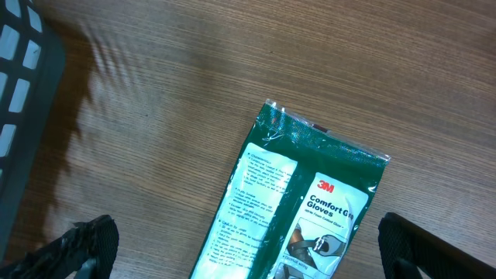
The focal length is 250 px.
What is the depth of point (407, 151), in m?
0.26
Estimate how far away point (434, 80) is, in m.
0.27
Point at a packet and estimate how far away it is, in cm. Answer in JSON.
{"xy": [307, 174], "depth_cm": 24.2}
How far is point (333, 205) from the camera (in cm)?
24.1
